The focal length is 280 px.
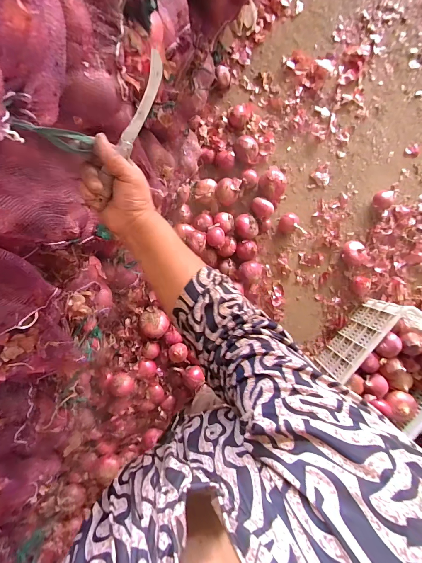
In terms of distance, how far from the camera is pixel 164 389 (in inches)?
49.90

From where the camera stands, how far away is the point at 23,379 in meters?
0.70

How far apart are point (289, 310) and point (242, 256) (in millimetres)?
352

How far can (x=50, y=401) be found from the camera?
34.66 inches

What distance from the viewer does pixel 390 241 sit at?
4.123 ft

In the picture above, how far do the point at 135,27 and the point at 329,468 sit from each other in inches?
25.13

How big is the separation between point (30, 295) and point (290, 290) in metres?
1.06

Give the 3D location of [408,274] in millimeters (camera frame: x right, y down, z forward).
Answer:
(907, -33, 1311)

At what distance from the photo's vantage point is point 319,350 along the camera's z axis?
1.36m

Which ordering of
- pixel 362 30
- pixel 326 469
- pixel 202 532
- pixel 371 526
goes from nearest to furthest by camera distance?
pixel 371 526, pixel 326 469, pixel 202 532, pixel 362 30

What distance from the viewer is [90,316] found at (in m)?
0.85

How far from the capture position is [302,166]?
1281 millimetres

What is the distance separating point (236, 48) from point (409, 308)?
1.29m

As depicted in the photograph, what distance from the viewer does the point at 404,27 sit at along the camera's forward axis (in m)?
1.23

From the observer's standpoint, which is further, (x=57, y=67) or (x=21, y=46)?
(x=57, y=67)

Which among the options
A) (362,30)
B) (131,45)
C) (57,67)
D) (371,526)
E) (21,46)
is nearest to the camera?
(371,526)

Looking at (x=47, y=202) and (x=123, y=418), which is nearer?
(x=47, y=202)

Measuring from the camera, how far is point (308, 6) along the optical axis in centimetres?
122.9

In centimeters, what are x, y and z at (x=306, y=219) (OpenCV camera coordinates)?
(43.3, -28.0, 129.6)

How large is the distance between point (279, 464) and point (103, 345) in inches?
41.51

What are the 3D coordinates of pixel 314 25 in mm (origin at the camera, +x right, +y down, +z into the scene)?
(449, -1114, 1242)

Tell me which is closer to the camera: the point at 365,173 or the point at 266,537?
the point at 266,537

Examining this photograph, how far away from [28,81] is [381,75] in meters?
1.49
